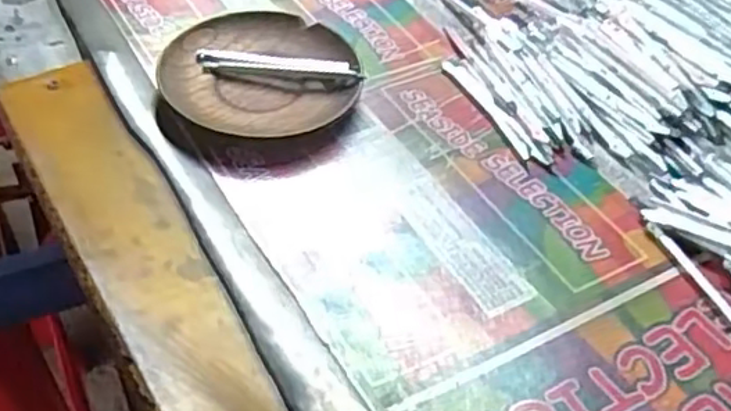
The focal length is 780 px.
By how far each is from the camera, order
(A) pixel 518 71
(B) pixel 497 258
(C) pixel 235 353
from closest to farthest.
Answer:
(C) pixel 235 353 < (B) pixel 497 258 < (A) pixel 518 71

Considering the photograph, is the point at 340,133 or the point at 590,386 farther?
the point at 340,133

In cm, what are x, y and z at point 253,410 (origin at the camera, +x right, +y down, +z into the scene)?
(-4.6, 8.2, 31.7)

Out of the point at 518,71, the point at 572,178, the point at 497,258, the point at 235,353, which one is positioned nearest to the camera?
the point at 235,353

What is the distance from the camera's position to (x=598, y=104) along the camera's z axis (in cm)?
46.7

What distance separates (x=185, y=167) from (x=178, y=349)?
0.369ft

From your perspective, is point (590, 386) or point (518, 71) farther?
point (518, 71)

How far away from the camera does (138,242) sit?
36.8cm

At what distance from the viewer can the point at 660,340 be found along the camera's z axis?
0.368 metres

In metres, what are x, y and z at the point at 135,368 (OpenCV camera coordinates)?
(-0.097, 0.068, 0.323)

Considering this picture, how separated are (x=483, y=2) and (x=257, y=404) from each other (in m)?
0.338

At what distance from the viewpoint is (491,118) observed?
457mm

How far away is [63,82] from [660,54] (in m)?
0.349

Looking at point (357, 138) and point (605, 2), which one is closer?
point (357, 138)

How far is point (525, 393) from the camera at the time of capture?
33.9 centimetres

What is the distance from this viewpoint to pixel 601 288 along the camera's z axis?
0.386 m

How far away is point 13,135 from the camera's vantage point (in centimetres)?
41.3

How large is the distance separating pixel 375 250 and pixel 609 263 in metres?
0.115

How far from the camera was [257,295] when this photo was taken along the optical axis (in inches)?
14.04

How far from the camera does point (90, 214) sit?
37.1 centimetres

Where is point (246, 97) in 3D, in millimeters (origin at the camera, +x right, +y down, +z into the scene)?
(-69, -62, 444)

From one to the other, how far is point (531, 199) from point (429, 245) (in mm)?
67

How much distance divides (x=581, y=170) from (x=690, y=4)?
0.500 ft
